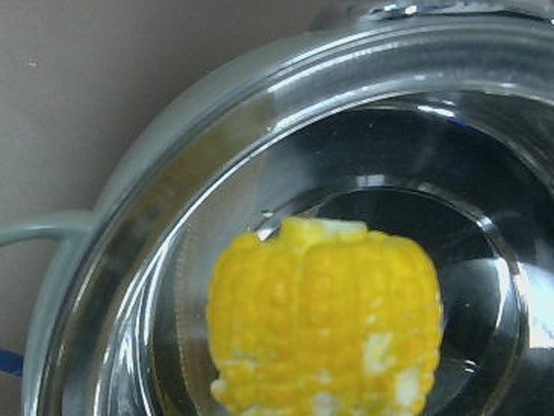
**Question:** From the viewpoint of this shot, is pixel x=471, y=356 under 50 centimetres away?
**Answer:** Yes

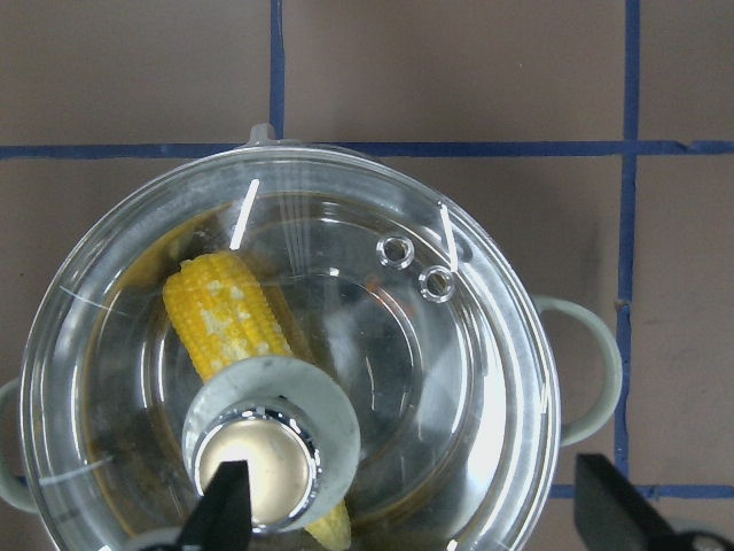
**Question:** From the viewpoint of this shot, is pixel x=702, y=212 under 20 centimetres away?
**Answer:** No

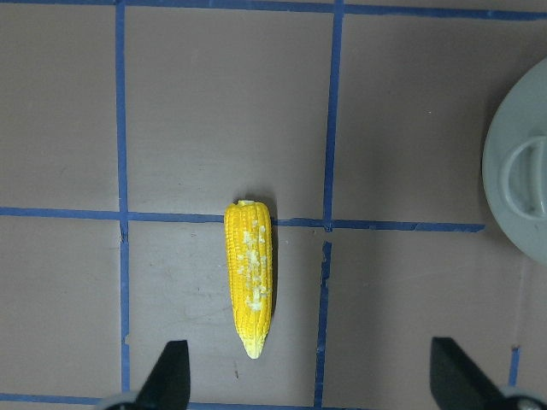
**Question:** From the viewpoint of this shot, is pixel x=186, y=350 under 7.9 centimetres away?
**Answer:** No

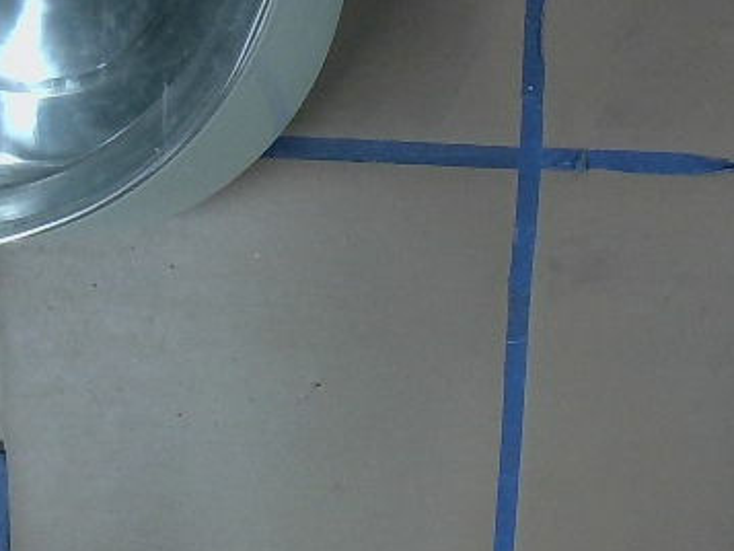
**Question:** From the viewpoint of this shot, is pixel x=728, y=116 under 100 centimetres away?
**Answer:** Yes

